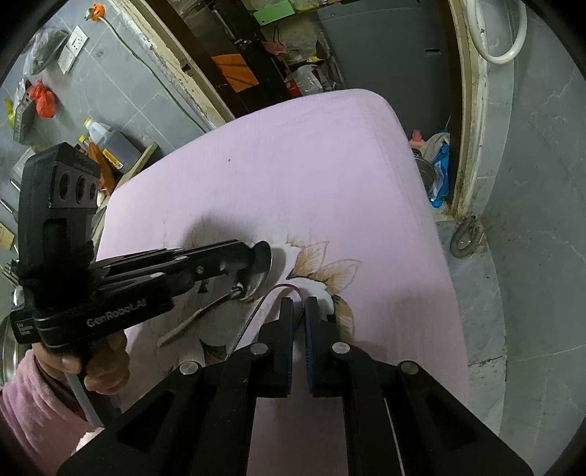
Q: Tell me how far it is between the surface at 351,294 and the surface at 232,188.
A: ~6.1 inches.
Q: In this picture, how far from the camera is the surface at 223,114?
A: ~20.8 inches.
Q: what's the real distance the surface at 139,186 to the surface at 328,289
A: ~13.9 inches.
